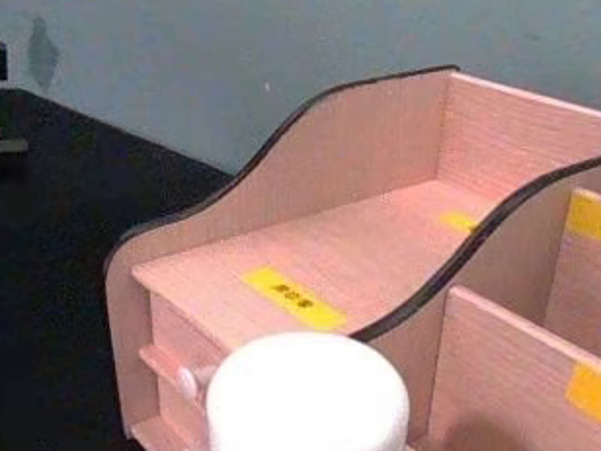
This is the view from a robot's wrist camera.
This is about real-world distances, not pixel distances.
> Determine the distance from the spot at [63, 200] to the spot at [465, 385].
about 408mm
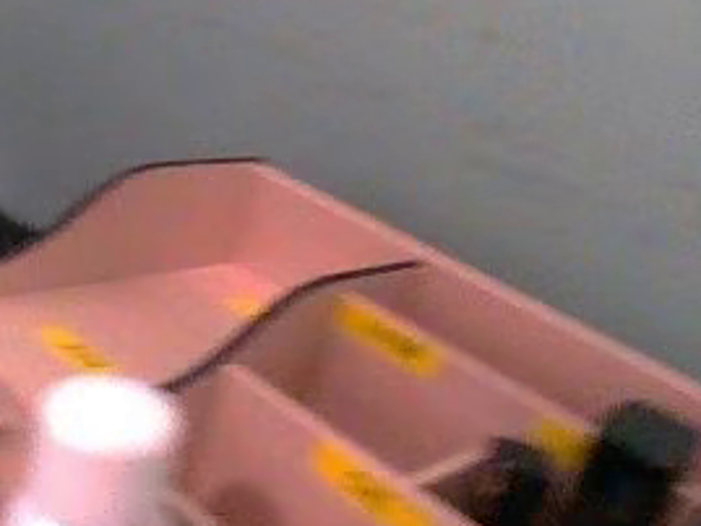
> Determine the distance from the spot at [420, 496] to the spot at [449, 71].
about 262mm
